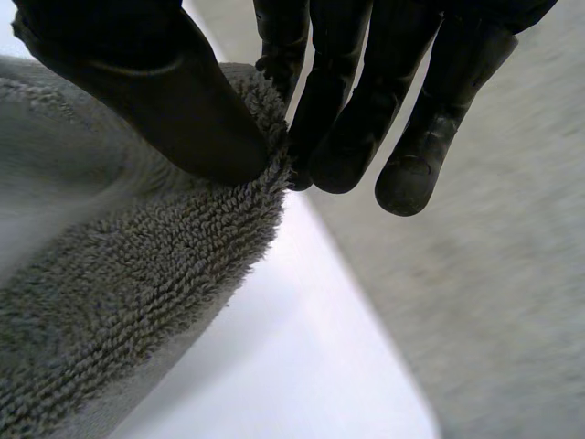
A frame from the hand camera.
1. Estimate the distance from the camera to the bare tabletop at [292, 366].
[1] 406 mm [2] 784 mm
1
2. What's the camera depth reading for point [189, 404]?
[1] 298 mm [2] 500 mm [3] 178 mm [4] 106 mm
1
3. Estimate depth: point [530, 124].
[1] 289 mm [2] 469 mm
2
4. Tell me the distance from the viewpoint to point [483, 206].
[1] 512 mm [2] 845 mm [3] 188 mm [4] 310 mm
1
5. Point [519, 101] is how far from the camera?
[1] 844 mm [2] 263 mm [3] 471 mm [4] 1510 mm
3
